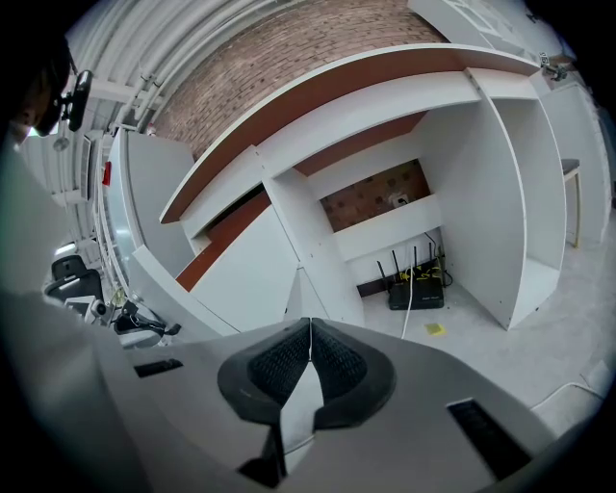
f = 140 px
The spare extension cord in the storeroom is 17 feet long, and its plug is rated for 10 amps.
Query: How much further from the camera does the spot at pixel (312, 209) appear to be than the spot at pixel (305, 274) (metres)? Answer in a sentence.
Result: That's about 0.189 m.
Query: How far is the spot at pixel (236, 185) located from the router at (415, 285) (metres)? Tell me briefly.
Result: Approximately 0.826 m.
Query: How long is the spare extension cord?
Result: 17 feet.
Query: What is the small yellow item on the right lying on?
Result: The pale grey floor.
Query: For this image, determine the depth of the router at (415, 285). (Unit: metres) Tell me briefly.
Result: 0.622 m, roughly.
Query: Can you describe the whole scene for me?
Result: A fisheye view shows a gripper with dark, textured fingers in front of a white desk-like piece of furniture with open compartments and reddish-brown surfaces. A black device with several antennas and cables sits on the pale floor beneath it. Behind are a brick wall and white pipes, with a tall pale cabinet-like unit and some clutter on the left.
